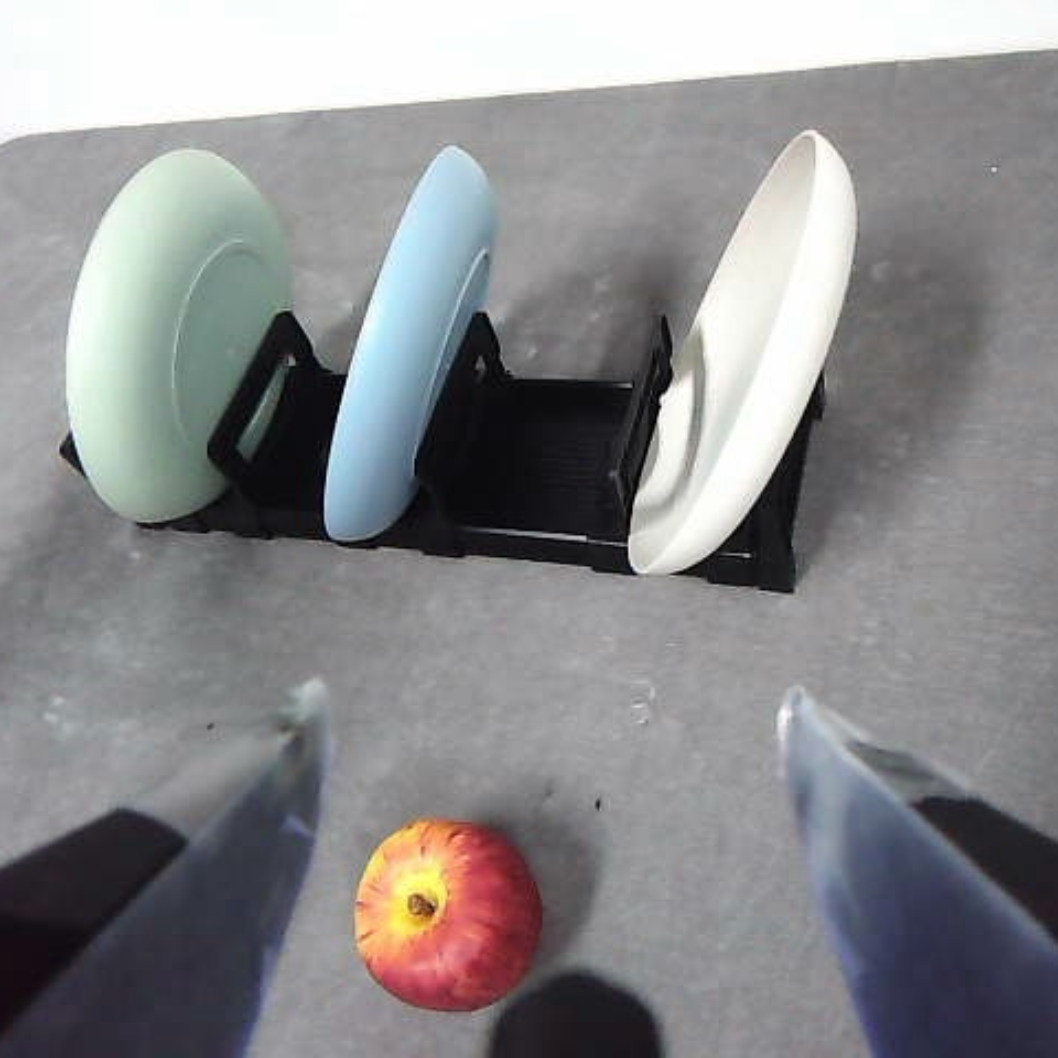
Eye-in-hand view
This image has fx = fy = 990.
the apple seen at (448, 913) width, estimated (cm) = 7
